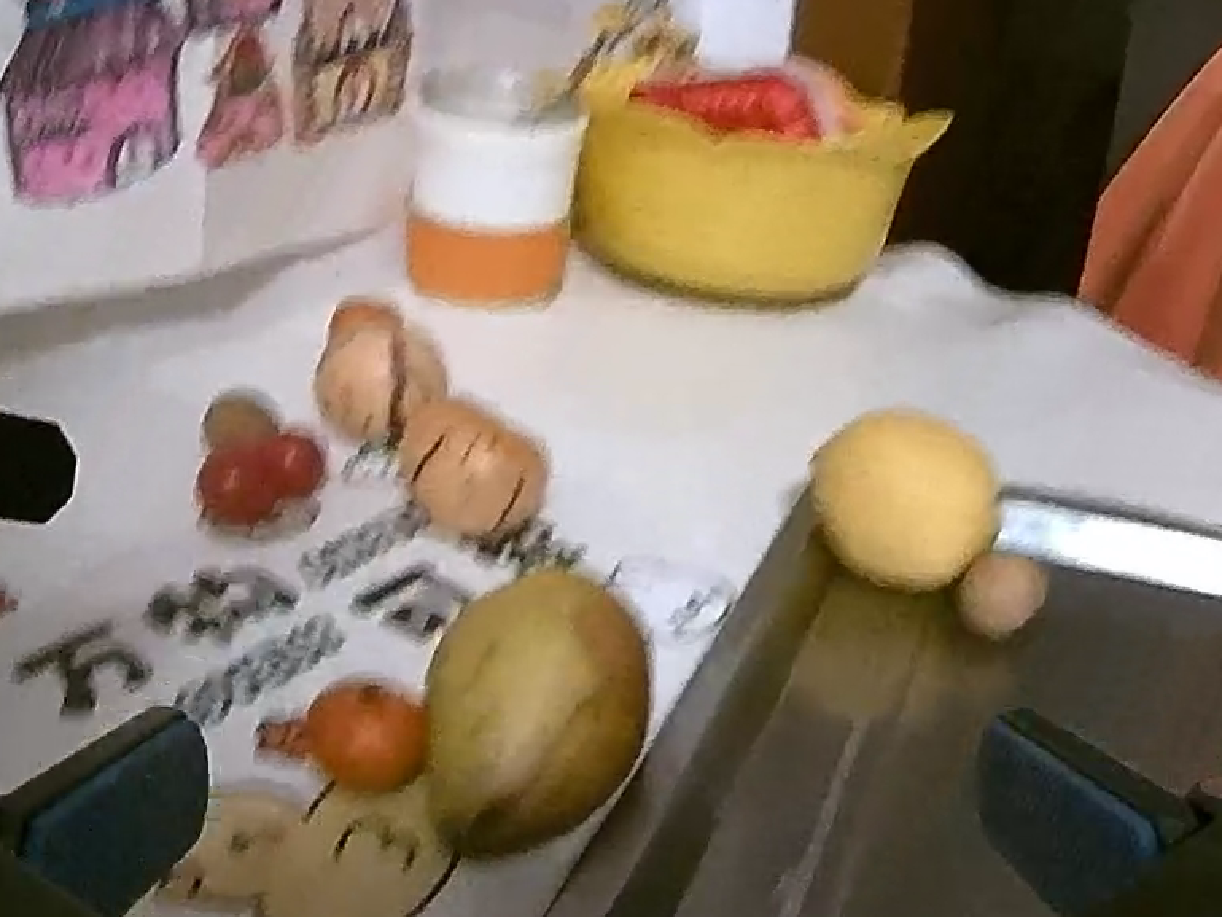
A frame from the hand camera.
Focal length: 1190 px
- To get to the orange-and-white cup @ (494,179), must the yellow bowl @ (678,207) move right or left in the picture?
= left
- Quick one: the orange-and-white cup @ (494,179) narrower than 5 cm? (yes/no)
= no
